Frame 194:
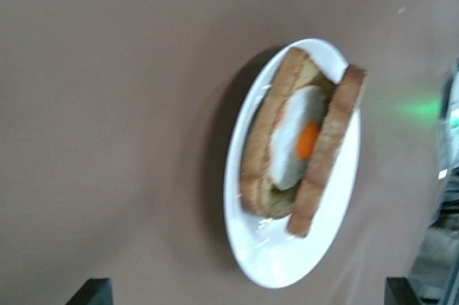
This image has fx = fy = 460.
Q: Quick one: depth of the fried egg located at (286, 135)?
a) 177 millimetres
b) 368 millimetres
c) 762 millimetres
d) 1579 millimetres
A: b
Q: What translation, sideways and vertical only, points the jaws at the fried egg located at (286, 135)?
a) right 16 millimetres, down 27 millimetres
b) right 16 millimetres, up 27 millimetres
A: b
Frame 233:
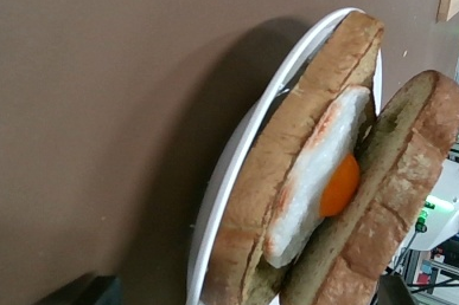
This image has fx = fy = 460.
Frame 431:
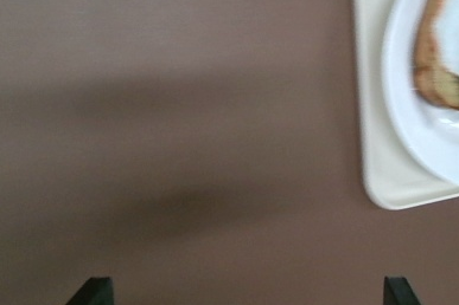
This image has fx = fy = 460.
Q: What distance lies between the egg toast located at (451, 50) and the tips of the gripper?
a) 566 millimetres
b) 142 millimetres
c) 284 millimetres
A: c
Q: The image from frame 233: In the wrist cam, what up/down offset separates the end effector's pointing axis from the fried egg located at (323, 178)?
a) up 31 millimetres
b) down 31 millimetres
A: a
